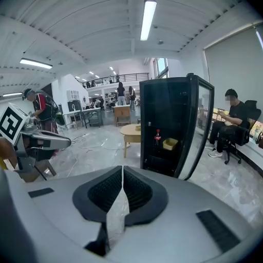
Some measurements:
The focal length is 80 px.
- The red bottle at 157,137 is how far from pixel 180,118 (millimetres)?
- 266 mm.
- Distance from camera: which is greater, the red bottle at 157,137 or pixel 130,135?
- Pixel 130,135.
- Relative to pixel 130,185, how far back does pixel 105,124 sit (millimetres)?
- 3133 mm.
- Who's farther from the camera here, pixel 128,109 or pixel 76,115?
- Pixel 76,115.
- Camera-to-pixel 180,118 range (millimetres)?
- 566 mm.
